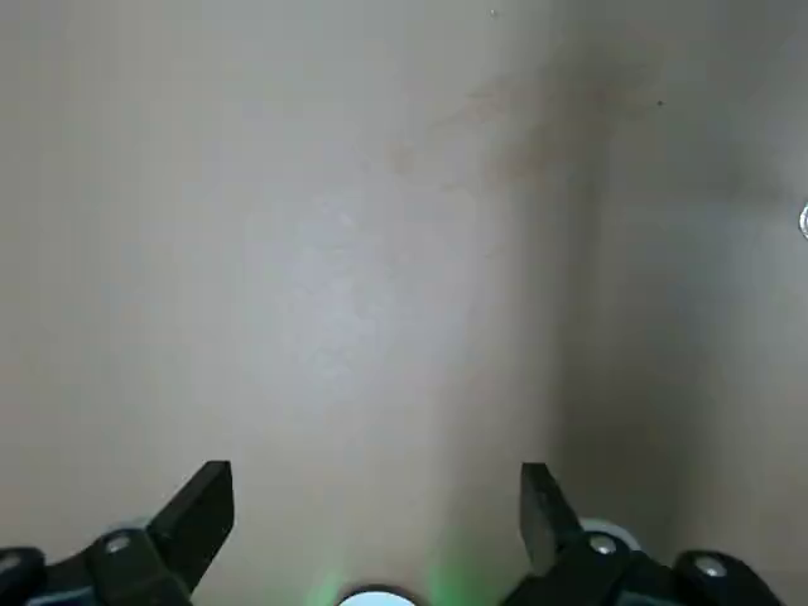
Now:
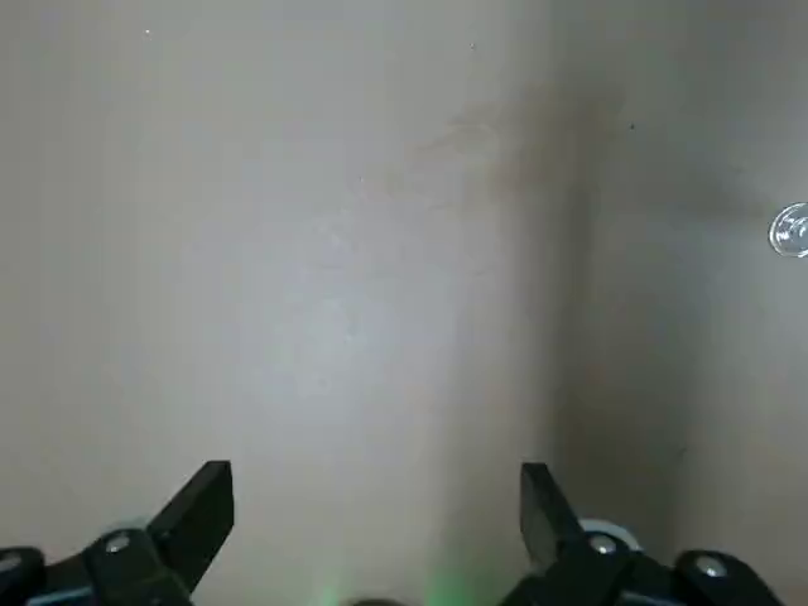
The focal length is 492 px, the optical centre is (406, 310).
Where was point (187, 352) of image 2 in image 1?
[185, 340]
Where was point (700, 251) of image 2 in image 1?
[720, 238]
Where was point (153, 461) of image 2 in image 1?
[151, 451]
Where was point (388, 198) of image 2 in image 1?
[395, 180]
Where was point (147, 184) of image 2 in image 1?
[141, 163]
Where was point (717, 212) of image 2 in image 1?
[740, 197]
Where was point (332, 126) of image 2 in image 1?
[337, 103]
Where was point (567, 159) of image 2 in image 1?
[584, 140]
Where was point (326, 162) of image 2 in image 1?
[331, 141]
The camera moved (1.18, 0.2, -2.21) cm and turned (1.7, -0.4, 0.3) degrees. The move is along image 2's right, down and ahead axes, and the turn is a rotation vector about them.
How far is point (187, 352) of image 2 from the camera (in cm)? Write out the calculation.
In image 1: (185, 340)
Lens distortion: small
With the camera's turn undone = (185, 340) rotated by (-1.7, 0.4, -0.3) degrees = (189, 356)
Parallax in y = 356 - 352 = 4 px, too small to triangulate
Estimated depth ≈ 61.9 cm
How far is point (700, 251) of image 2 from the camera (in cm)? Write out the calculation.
In image 1: (720, 238)
Lens distortion: small
With the camera's turn undone = (720, 238) rotated by (-1.7, 0.4, -0.3) degrees = (723, 251)
Parallax in x = 723 - 700 = 23 px
Pixels from centre = 723 - 406 = 317 px
Depth = (focal length · move right - pixels from centre · move ahead) / parallax = (492 · 1.18 - 317 · (-2.21)) / 23 = (580.56 - (-700.57)) / 23 = 1281.13 / 23 = 55.7 cm
